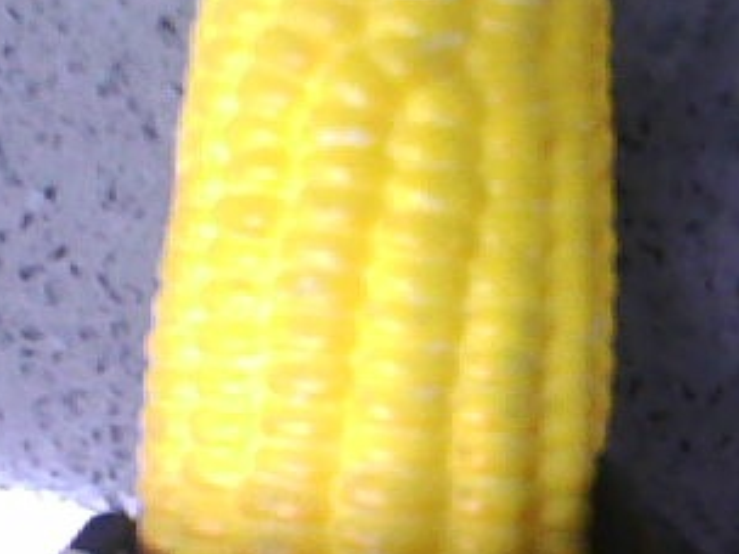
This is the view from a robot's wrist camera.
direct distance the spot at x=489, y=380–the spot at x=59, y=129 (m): 0.086
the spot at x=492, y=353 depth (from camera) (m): 0.104
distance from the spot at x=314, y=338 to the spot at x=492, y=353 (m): 0.015
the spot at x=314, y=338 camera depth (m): 0.102
